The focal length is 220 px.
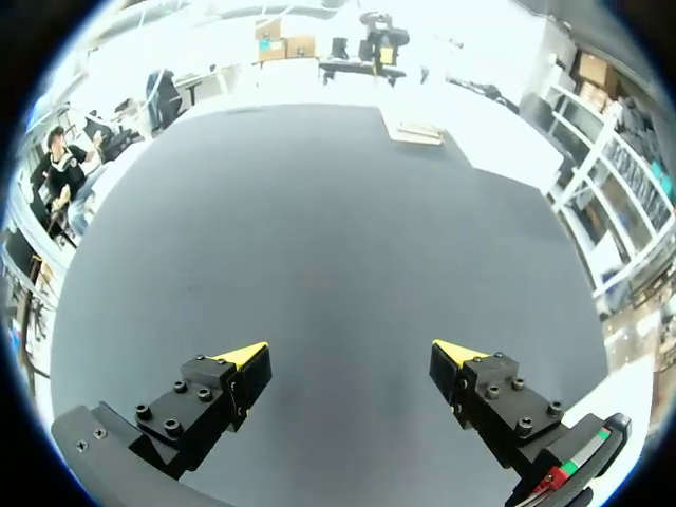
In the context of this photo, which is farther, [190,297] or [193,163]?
[193,163]

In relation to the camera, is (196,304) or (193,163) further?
(193,163)

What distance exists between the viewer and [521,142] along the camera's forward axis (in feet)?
1.23

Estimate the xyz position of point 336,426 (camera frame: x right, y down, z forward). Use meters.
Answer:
(-0.013, 0.158, 0.175)

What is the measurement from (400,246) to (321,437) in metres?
0.25

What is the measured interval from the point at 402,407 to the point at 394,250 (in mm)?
193

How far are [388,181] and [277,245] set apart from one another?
224mm

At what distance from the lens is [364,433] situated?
6.80 inches

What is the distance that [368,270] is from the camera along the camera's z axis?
0.27 m

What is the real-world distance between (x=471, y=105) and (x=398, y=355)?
2.000 ft

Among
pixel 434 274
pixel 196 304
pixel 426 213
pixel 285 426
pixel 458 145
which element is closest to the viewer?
pixel 285 426

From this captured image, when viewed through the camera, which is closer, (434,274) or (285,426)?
(285,426)

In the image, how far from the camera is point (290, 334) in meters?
0.22

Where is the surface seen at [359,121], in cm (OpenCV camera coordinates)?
(2.6, -37.6, 51.3)

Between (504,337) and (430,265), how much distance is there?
148 mm

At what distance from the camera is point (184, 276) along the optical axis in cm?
23.9

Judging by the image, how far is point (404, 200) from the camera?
35.0 cm

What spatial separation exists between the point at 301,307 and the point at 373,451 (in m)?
0.17

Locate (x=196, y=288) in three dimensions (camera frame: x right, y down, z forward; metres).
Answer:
(-0.191, 0.033, 0.232)

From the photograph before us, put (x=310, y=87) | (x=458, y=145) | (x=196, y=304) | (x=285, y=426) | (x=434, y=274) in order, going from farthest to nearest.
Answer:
(x=310, y=87), (x=458, y=145), (x=434, y=274), (x=196, y=304), (x=285, y=426)

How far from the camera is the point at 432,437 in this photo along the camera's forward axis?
17.1 centimetres

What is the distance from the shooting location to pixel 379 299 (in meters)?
0.25

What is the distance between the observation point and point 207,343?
20.1 centimetres
